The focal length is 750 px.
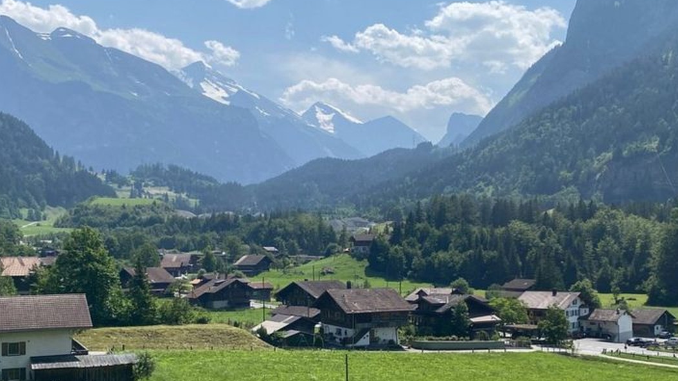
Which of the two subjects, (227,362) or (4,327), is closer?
(4,327)

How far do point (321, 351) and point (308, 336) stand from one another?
10521 mm

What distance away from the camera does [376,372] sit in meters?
54.9

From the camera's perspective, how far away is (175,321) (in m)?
74.4

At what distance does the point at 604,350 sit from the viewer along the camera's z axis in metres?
79.9

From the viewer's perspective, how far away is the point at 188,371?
50.1m

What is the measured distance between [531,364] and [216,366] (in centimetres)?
2799

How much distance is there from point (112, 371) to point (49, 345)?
18.3 feet

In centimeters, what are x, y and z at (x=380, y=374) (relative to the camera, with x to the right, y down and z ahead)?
(297, 1328, 5438)

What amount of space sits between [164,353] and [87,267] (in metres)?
20.4

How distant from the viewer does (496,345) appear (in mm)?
78335

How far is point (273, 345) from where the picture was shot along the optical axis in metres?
73.2

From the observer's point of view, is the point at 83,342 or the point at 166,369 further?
the point at 83,342

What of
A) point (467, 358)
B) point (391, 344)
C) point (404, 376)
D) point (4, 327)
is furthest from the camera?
point (391, 344)

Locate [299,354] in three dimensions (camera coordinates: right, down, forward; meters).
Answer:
(-3.26, 13.66, 62.45)

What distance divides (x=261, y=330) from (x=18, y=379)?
3333cm

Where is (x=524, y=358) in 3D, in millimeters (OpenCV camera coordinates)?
(16774, 15208, 68020)

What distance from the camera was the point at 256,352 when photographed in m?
62.5

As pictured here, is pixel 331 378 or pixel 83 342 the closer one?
pixel 331 378

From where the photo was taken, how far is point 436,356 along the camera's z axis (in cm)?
6660

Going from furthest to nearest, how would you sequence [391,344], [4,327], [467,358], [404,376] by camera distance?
[391,344] → [467,358] → [404,376] → [4,327]

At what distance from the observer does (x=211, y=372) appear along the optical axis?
5020 cm

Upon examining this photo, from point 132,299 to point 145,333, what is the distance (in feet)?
25.8
